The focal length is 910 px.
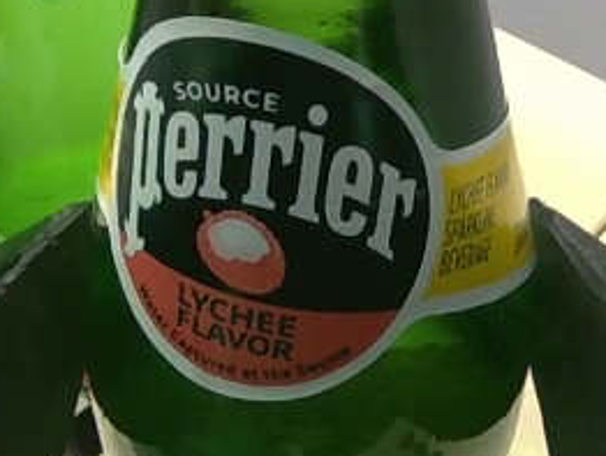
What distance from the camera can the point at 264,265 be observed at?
0.098m

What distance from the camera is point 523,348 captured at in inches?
5.12

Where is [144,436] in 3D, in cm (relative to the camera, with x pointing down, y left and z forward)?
(2.6, 2.0, 12.2)

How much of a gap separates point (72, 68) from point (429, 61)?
8.2cm

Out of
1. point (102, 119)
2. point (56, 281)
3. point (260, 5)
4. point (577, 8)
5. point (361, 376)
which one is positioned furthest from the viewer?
point (577, 8)

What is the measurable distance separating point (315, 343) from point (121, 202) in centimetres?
2.7

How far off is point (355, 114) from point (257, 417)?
0.136ft

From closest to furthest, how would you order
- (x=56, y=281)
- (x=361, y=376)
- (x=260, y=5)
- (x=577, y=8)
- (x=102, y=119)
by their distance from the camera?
1. (x=260, y=5)
2. (x=361, y=376)
3. (x=56, y=281)
4. (x=102, y=119)
5. (x=577, y=8)

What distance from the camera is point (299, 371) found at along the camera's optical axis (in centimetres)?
10.7

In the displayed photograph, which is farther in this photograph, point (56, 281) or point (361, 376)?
point (56, 281)

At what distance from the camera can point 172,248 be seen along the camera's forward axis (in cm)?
10.0

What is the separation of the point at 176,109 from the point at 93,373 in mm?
50

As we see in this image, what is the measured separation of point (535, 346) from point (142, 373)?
5.7 centimetres

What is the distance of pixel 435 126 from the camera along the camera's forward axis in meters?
0.097

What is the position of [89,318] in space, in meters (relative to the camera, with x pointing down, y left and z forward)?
(0.014, 0.033, 0.145)

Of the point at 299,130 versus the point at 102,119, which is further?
the point at 102,119

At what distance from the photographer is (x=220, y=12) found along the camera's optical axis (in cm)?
8.7

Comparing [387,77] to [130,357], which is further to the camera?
[130,357]

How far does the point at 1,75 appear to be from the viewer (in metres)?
0.159

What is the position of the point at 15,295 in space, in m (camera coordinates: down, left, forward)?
(0.008, 0.035, 0.115)

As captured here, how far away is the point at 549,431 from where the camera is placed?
131mm

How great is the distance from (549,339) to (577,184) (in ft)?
0.458

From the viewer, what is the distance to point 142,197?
100 millimetres
